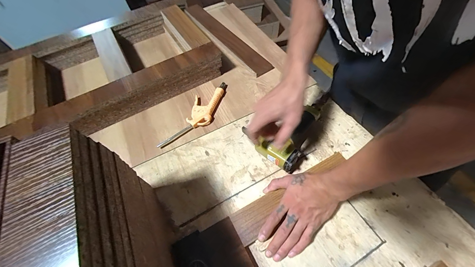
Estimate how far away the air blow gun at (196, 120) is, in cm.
53.1
